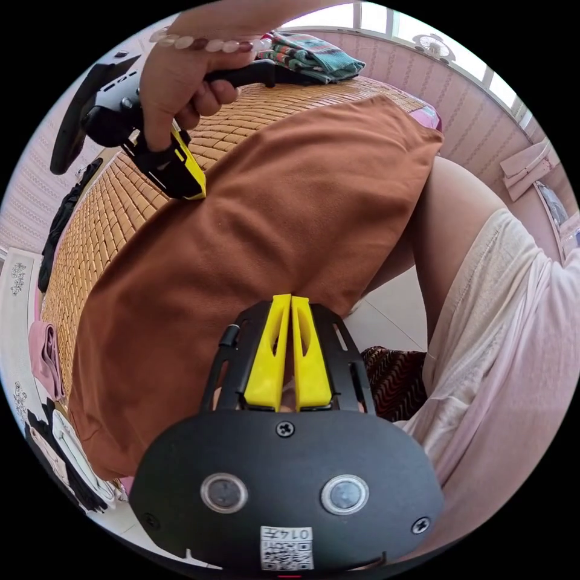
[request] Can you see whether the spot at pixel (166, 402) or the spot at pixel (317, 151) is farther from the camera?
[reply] the spot at pixel (317, 151)
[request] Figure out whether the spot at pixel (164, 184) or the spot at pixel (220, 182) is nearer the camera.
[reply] the spot at pixel (164, 184)
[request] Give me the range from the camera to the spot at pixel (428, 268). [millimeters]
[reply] 166 millimeters
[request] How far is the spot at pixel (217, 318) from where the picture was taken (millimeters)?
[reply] 129 millimeters
